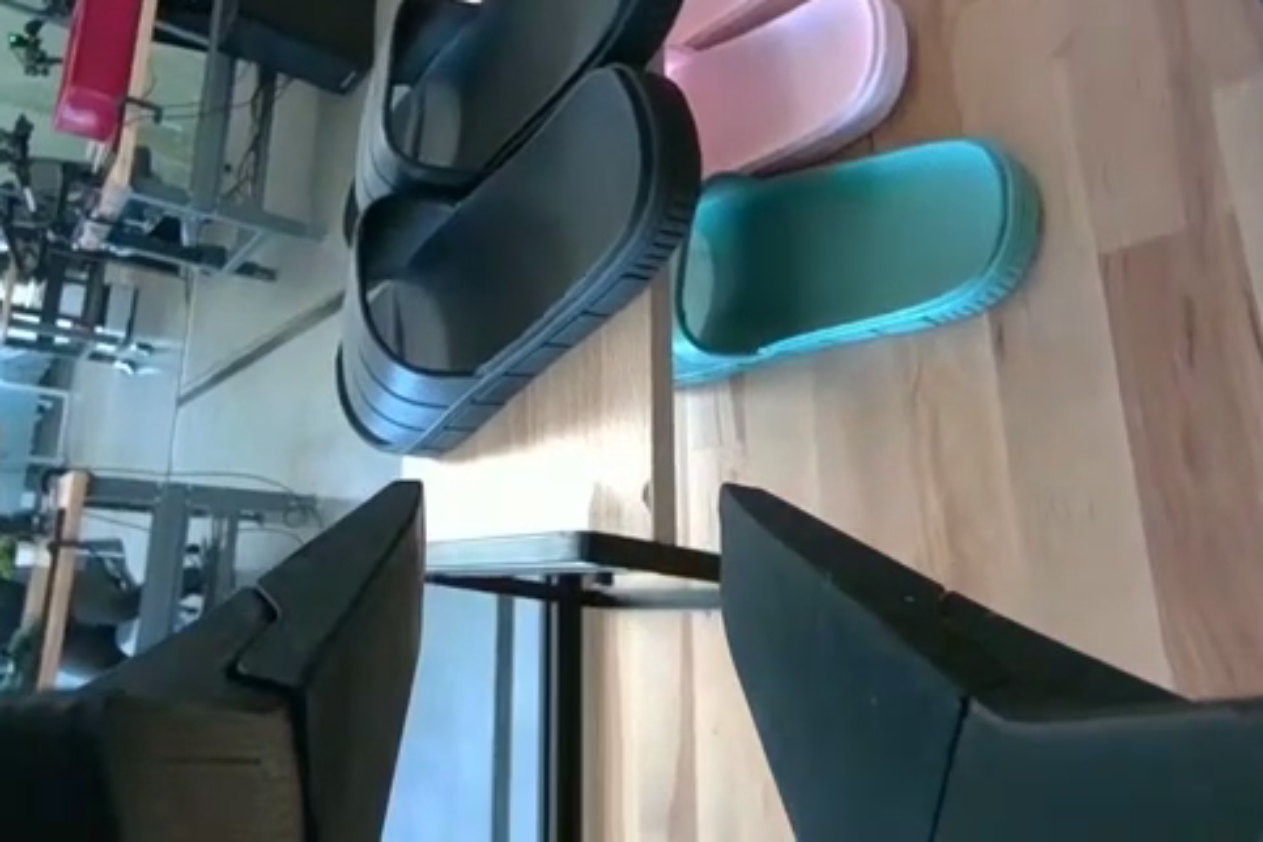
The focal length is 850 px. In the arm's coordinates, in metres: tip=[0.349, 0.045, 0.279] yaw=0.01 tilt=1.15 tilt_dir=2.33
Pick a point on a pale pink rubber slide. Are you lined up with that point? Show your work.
Pale pink rubber slide: at (791, 92)
Spot straight below the gripper: right of the picture
Gap right in the picture ≈ -0.128 m
Gap up in the picture ≈ 0.279 m
Picture right, in the arm's axes = (cos(yaw), sin(yaw)) = (cos(0.01), sin(0.01)) = (1.000, 0.010)
Picture up, in the arm's axes = (-sin(yaw), cos(yaw)) = (-0.010, 1.000)
Move = gap right × picture right + gap up × picture up = -0.128 × (1.000, 0.010) + 0.279 × (-0.010, 1.000) = (-0.131, 0.278) m
Target = tip + move = (0.349, 0.045) + (-0.131, 0.278) = (0.218, 0.323) m
Distance to move = √((-0.131)² + 0.278²) = 0.307 m
Lined up (within 0.02 m)? 0.307 ≥ 0.02, so no
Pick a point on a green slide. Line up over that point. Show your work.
Green slide: at (864, 249)
Spot straight below the gripper: right of the picture
Gap right in the picture ≈ -0.108 m
Gap up in the picture ≈ 0.178 m
Picture right, in the arm's axes = (cos(yaw), sin(yaw)) = (cos(0.01), sin(0.01)) = (1.000, 0.010)
Picture up, in the arm's axes = (-sin(yaw), cos(yaw)) = (-0.010, 1.000)
Move = gap right × picture right + gap up × picture up = -0.108 × (1.000, 0.010) + 0.178 × (-0.010, 1.000) = (-0.110, 0.177) m
Target = tip + move = (0.349, 0.045) + (-0.110, 0.177) = (0.239, 0.222) m
Distance to move = √((-0.110)² + 0.177²) = 0.208 m
Lined up to begin with (within 0.02 m)? 0.208 ≥ 0.02, so no
